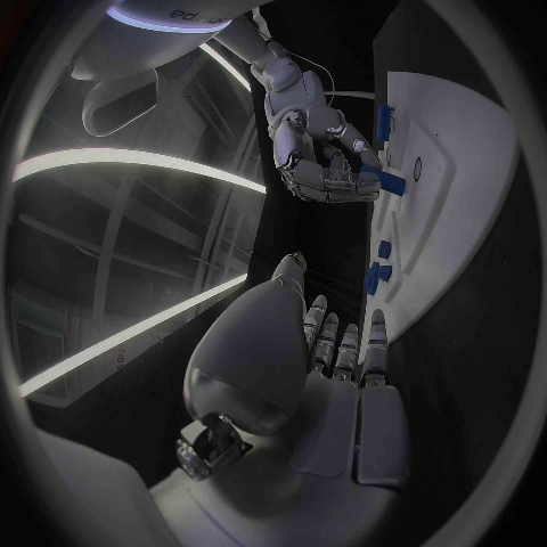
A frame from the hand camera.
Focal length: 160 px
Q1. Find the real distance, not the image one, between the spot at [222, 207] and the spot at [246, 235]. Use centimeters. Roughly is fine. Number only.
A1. 58

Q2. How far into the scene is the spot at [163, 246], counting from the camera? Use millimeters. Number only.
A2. 1860

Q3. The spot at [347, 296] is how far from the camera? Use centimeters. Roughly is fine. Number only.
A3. 109

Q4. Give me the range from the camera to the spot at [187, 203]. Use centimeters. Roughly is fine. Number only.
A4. 207

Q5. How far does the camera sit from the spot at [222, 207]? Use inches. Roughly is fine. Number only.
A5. 95

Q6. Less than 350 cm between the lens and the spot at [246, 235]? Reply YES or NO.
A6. YES.

